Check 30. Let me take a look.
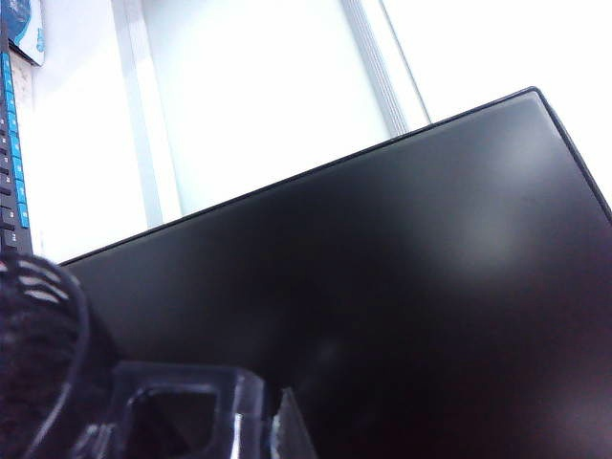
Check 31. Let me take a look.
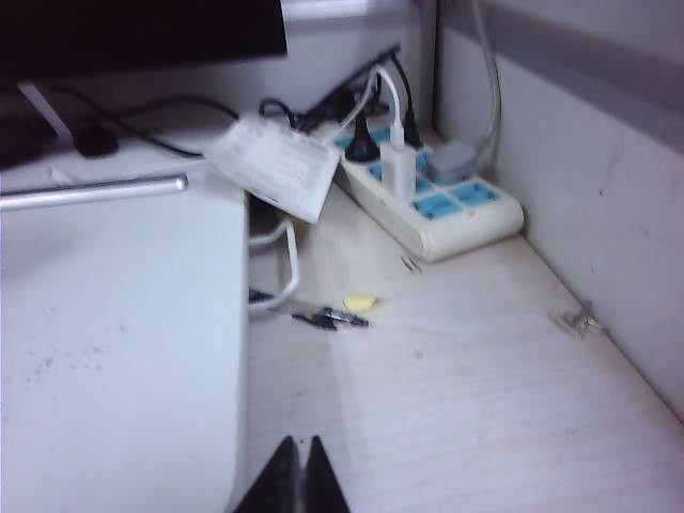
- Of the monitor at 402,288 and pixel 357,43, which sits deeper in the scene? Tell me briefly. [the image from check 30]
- Pixel 357,43 lies farther out.
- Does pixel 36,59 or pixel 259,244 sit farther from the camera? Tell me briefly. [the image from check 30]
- Looks like pixel 36,59.
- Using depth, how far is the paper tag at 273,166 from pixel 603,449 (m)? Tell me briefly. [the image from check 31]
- About 0.315 m.
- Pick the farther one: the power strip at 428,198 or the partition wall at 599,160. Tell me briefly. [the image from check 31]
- Probably the power strip.
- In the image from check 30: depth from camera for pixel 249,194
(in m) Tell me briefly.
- The camera is 0.240 m from pixel 249,194.
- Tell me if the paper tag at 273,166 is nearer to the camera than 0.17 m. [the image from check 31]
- no
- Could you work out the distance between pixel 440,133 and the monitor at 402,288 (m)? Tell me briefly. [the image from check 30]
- About 0.082 m.
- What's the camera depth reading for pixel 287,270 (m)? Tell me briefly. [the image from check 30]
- Estimated at 0.221 m.
